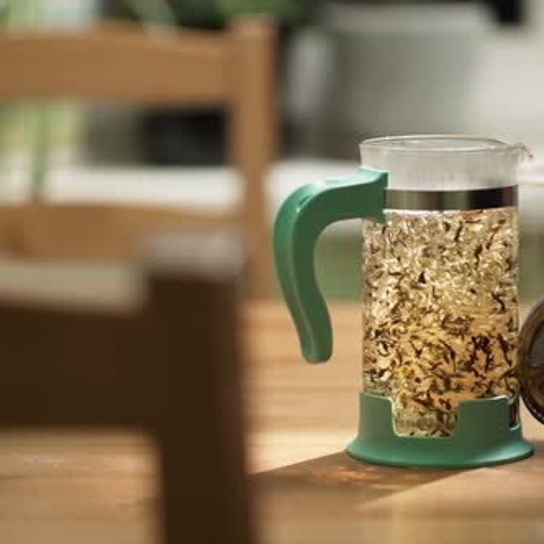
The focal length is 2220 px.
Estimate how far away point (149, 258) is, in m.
0.758
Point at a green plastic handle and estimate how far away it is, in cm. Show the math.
Pixel: (302, 248)
Opposite edges: (302, 354), (340, 179)
Span in the image = √((340 - 302)² + (354 - 179)²) = 179 px
Physical span ≈ 9.2 cm
Distance from the camera = focal length · physical span / span in the image = 2220 · 9.2 / 179 = 114.1 cm
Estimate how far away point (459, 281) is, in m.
1.141
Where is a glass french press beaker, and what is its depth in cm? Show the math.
Pixel: (421, 294)
Opposite edges: (398, 136), (444, 464)
Span in the image = √((444 - 398)² + (464 - 136)²) = 331 px
Physical span ≈ 17.0 cm
Distance from the camera = focal length · physical span / span in the image = 2220 · 17.0 / 331 = 114.0 cm
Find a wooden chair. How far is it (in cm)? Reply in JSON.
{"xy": [81, 81], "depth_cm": 191.4}
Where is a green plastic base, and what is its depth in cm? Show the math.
Pixel: (441, 453)
Opposite edges: (356, 438), (531, 446)
Span in the image = √((531 - 356)² + (446 - 438)²) = 175 px
Physical span ≈ 9.1 cm
Distance from the camera = focal length · physical span / span in the image = 2220 · 9.1 / 175 = 115.4 cm
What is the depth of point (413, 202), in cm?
113.6
